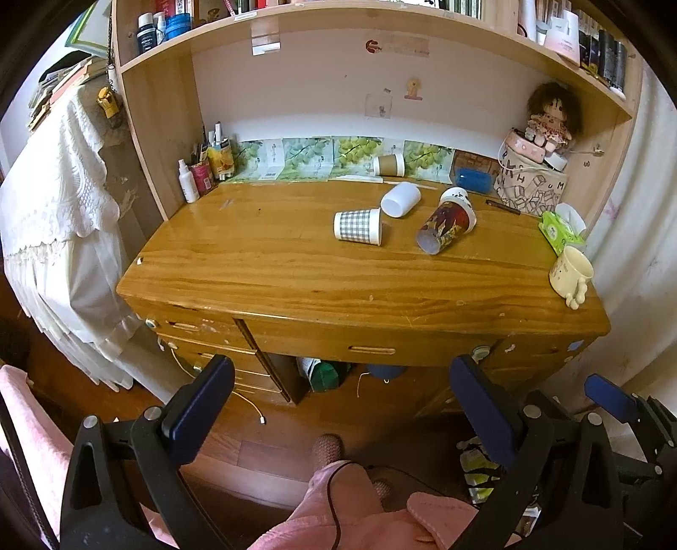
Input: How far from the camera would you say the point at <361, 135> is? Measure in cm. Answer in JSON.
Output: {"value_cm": 65.7}
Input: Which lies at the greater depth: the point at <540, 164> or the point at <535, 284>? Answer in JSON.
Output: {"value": "point at <540, 164>"}
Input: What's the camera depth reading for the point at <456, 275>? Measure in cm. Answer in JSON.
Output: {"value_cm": 44.4}
